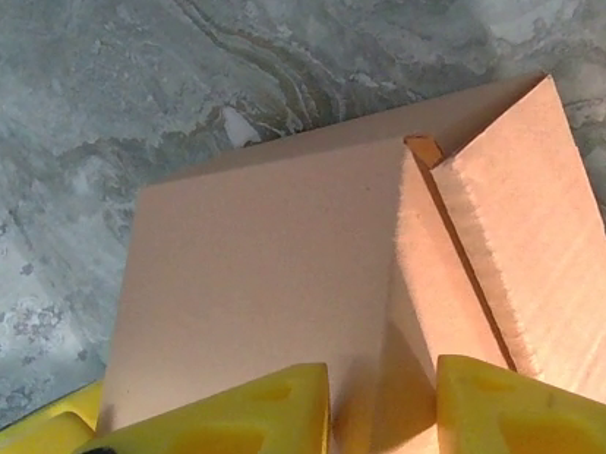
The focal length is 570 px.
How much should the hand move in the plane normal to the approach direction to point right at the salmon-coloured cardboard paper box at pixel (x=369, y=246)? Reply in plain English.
About 0.2 centimeters to the left and 1.0 centimeters up.
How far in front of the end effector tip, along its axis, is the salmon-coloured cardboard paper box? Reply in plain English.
Roughly 2.6 centimeters.
